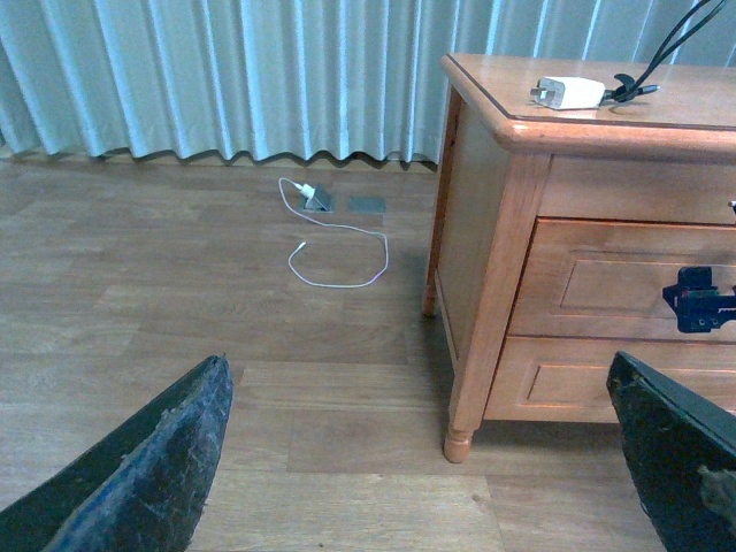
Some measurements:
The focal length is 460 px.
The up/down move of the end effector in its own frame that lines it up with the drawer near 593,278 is 17 centimetres down.
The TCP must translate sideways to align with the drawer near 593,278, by 23 centimetres to the right.
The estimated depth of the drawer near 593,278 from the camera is 48 centimetres.
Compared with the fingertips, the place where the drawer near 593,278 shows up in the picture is higher.
